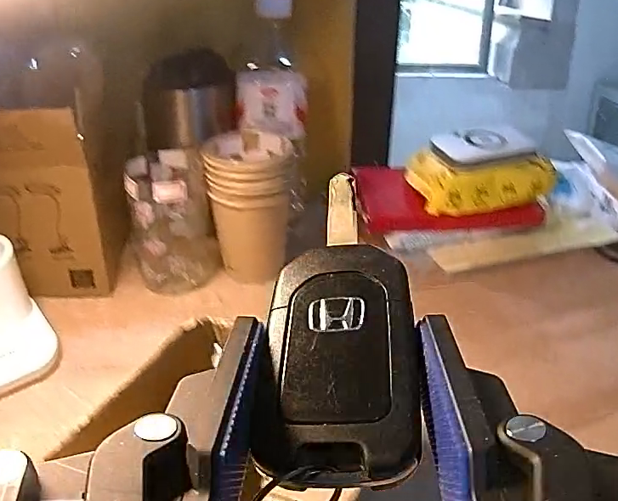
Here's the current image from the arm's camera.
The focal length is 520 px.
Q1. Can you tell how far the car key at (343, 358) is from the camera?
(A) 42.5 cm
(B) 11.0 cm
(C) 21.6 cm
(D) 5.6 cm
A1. (B)

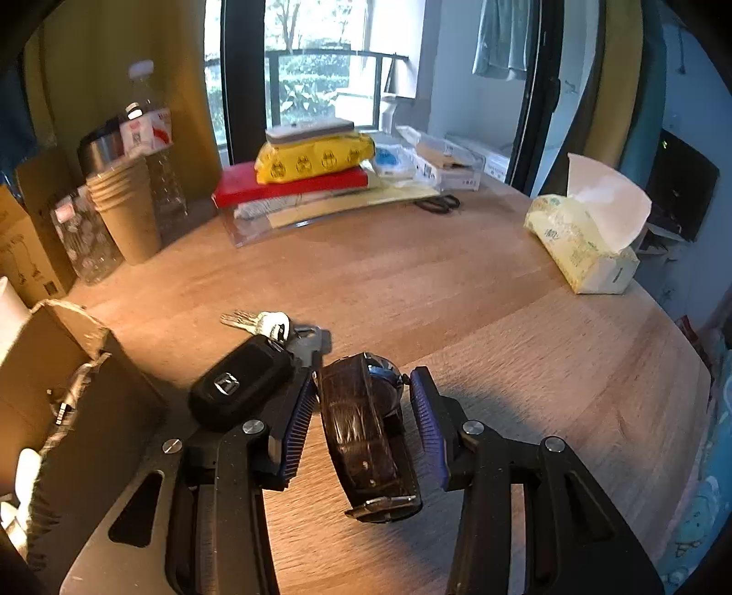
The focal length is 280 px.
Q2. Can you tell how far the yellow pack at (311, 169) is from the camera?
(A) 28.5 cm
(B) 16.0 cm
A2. (A)

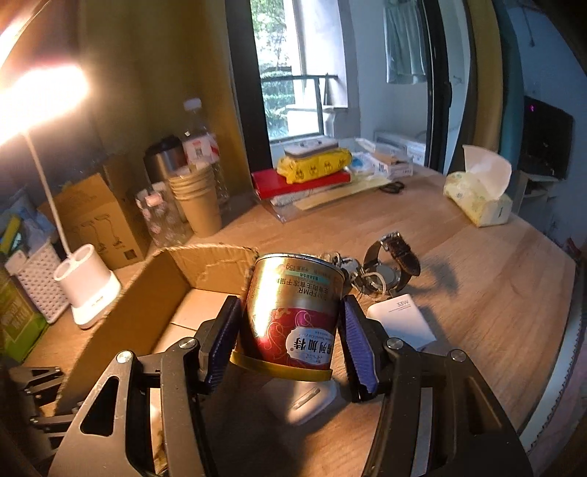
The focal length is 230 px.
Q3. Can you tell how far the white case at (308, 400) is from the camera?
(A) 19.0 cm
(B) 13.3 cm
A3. (B)

